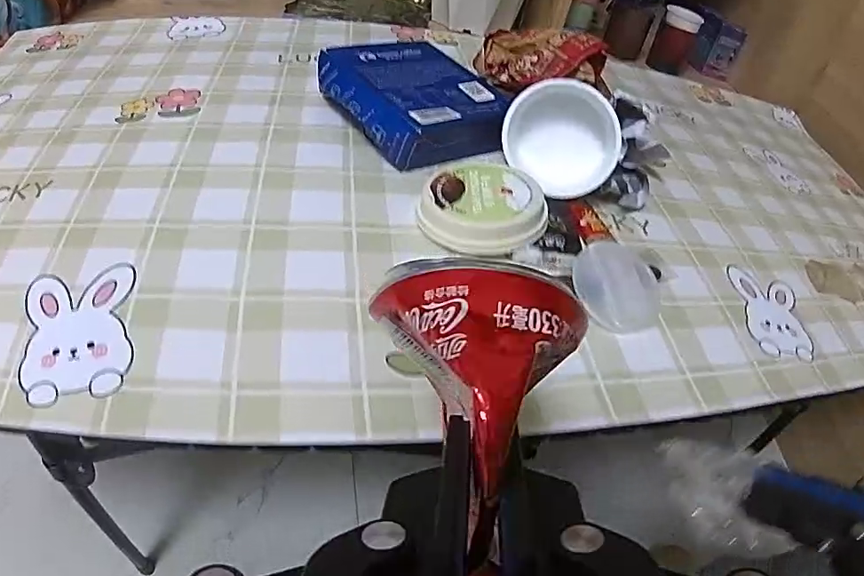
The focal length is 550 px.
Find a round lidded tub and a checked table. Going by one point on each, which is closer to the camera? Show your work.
Round lidded tub: at (482, 206), depth ≈ 34.7 cm
Checked table: at (171, 251), depth ≈ 29.3 cm
Depths: 29.3 < 34.7
Closer: checked table
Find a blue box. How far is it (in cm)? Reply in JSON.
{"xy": [411, 100], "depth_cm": 40.0}
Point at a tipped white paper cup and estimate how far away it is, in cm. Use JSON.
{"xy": [559, 140], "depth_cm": 41.1}
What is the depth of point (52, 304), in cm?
24.2
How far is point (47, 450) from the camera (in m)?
0.32
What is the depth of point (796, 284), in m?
0.43
